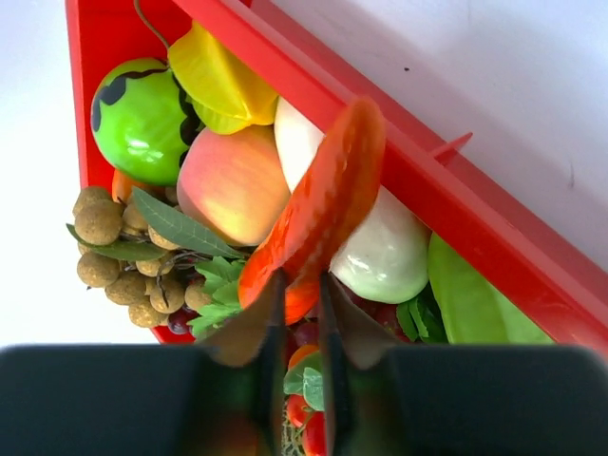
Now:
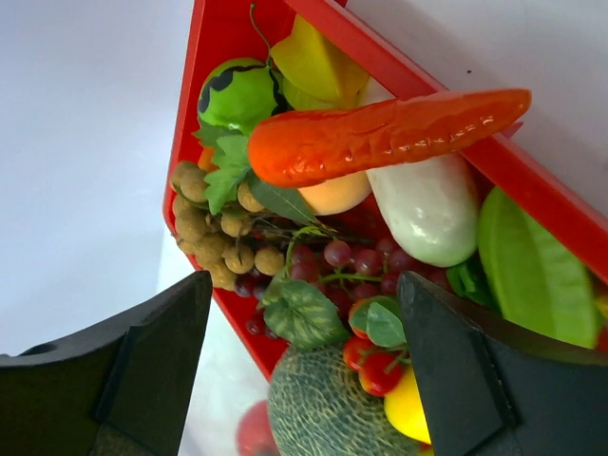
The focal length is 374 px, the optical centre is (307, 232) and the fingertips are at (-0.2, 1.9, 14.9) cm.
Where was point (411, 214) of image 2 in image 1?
[350, 252]
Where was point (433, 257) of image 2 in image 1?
[380, 294]
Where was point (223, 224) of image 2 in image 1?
[138, 265]
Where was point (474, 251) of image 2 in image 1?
[425, 286]
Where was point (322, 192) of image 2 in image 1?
[244, 222]
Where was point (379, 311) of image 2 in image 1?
[312, 374]
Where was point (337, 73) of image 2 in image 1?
[243, 83]
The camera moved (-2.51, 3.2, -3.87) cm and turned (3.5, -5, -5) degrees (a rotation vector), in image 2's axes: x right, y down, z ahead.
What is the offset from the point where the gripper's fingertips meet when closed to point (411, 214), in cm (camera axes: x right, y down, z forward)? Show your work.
Match in image 1: (350, 252)
Lens distortion: small
Without the rotation = (350, 252) rotated by (-3.5, 5, 5) degrees = (381, 281)
Disparity in y = 281 − 214 = 67 px
Pixels from centre = 281 − 232 = 49 px
Depth = (focal length × move down − pixels from centre × move ahead) / disparity = (374 × 3.2 − 49 × (-3.87)) / 67 = (1196.8 − (-189.63)) / 67 = 1386.43 / 67 = 20.7 cm
Right of the camera = (x − centre x) × depth / focal length = (411 − 307) × 20.7 / 374 = 5.8 cm
Down from the camera = (y − centre y) × depth / focal length = (214 − 232) × 20.7 / 374 = -1.0 cm
From the fingertips = (right, down, depth) − fingertips = (5.8, -1.0, 20.7) − (-0.2, 1.9, 14.9) = (6.0, -2.9, 5.8) cm
Would the fingertips close on that exact spot? no
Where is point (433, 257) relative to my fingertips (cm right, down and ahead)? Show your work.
Match in image 1: (380, 294)
Lens distortion: small
Without the rotation = (380, 294) rotated by (-3.5, 5, 5) degrees = (409, 327)
Disparity in y = 327 − 257 = 70 px
Pixels from centre = 327 − 232 = 95 px
Depth = (focal length × move down − pixels from centre × move ahead) / disparity = (374 × 3.2 − 95 × (-3.87)) / 70 = (1196.8 − (-367.65)) / 70 = 1564.45 / 70 = 22.3 cm
Right of the camera = (x − centre x) × depth / focal length = (433 − 307) × 22.3 / 374 = 7.5 cm
Down from the camera = (y − centre y) × depth / focal length = (257 − 232) × 22.3 / 374 = 1.5 cm
From the fingertips = (right, down, depth) − fingertips = (7.5, 1.5, 22.3) − (-0.2, 1.9, 14.9) = (7.7, -0.4, 7.4) cm
Would the fingertips close on that exact spot? no
